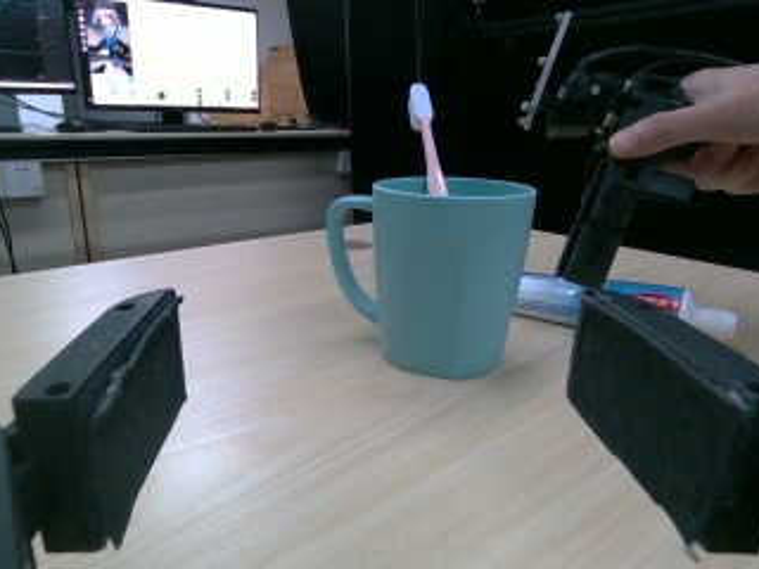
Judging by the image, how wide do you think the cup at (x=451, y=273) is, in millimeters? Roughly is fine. 111
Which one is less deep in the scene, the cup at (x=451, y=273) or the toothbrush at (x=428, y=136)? cup
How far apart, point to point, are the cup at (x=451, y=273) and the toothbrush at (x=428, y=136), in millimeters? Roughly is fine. 110
